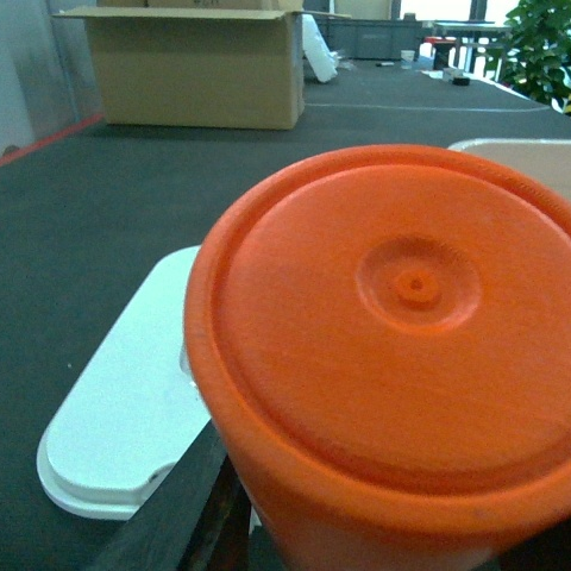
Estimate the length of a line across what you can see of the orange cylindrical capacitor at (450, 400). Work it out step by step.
True size ≈ 5.4 cm
Edges: (327, 154), (520, 540)
Size in pixels = √((520 − 327)² + (540 − 154)²) = 432 px
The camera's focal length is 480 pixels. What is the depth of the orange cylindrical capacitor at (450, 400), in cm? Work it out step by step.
Depth = focal length × true size / size in pixels = 480 × 5.4 / 432 = 6.0 cm
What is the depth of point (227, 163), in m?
0.904
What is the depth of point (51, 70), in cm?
111.4
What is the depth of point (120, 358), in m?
0.396
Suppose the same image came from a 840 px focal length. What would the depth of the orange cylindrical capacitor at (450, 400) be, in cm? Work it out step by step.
Depth = focal length × true size / size in pixels = 840 × 5.4 / 432 = 10.5 cm
